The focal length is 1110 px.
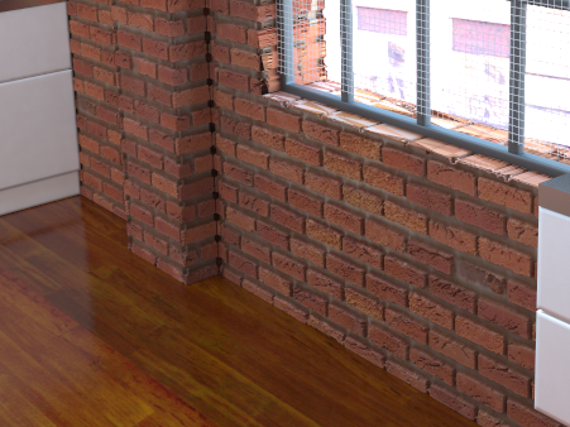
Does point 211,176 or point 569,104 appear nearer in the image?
point 211,176

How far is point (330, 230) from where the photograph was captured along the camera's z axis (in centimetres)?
330

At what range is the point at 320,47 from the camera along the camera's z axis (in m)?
3.49

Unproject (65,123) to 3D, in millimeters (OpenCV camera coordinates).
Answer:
(-889, -361, 4441)

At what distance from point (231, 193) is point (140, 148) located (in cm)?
38

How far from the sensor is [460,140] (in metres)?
2.88

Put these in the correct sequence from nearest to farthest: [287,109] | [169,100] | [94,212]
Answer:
[287,109]
[169,100]
[94,212]

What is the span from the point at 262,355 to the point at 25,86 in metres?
1.61

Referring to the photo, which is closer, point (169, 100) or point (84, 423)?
point (84, 423)

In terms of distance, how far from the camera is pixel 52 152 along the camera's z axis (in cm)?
444

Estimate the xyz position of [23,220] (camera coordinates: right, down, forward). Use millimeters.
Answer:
(-1029, 30, 4353)

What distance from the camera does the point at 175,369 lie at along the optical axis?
3.27 m

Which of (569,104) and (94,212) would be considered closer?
(94,212)

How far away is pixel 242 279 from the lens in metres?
3.77

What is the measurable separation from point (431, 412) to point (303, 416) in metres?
0.33

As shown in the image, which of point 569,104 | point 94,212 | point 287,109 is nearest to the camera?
point 287,109

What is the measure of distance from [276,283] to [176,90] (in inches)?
27.2

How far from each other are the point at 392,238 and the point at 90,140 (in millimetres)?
1748

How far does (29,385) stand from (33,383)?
15 millimetres

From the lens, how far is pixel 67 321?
356 centimetres

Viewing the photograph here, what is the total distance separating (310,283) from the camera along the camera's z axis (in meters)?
3.44

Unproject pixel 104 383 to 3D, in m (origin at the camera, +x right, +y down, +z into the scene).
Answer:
(-0.51, 0.48, 3.21)

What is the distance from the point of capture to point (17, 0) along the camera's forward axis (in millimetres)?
4150
